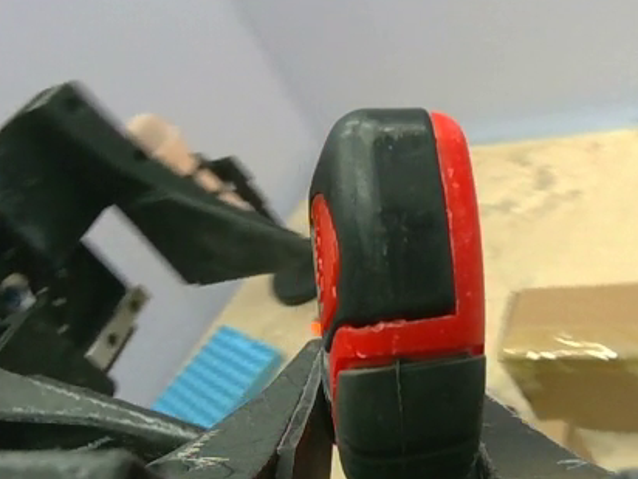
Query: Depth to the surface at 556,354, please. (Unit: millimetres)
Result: About 385 millimetres.
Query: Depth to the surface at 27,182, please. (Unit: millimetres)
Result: About 249 millimetres.
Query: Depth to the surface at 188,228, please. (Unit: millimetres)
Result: About 267 millimetres.
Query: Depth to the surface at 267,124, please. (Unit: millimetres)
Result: About 972 millimetres.
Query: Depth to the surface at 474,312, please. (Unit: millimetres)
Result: About 69 millimetres.
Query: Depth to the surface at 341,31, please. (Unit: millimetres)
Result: About 850 millimetres.
